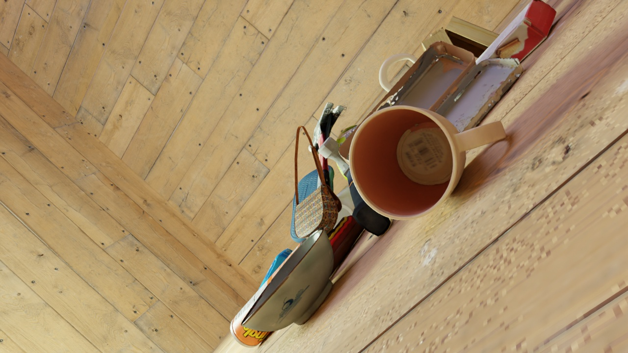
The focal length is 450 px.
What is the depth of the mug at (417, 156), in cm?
36.9
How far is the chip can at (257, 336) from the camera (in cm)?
72.7
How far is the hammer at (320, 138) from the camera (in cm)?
85.1
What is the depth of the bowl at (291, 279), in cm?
54.7
